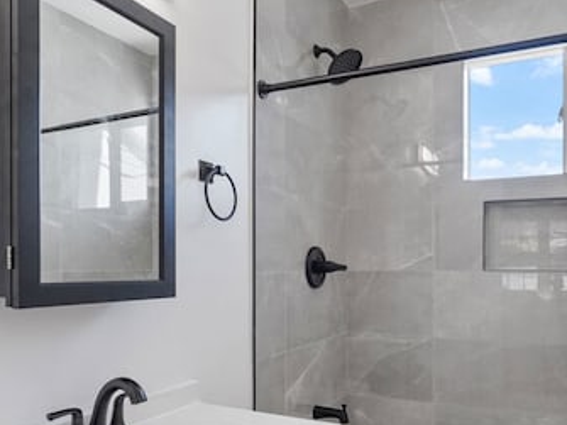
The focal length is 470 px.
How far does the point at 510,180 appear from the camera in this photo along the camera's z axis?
2.12 m

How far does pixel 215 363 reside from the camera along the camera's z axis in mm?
1607

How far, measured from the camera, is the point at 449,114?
231 centimetres

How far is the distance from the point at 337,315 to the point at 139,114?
1489mm

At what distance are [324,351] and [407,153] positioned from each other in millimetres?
1095

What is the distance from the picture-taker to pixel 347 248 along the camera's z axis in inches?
99.0

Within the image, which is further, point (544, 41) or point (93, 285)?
point (544, 41)

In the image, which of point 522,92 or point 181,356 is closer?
point 181,356

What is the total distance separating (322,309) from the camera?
2278 mm

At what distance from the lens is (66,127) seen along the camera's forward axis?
1.14 meters

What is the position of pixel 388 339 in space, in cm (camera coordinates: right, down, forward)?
(55, 67, 234)

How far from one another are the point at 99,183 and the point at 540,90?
2.01 meters

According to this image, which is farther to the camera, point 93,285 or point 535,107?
point 535,107

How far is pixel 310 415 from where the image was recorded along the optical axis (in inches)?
82.4

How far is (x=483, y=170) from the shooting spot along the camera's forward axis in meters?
2.24

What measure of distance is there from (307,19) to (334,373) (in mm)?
1755

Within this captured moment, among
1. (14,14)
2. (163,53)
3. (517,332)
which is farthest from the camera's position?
(517,332)

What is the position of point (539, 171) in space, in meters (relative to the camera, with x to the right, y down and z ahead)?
(1.19, -0.19, 2.08)

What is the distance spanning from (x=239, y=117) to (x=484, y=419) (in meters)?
1.75

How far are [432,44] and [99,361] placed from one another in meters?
2.11

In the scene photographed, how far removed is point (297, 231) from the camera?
215cm

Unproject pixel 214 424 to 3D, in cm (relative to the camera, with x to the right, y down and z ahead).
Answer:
(-19, 58, 126)

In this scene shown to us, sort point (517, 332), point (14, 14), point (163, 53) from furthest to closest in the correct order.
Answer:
point (517, 332)
point (163, 53)
point (14, 14)
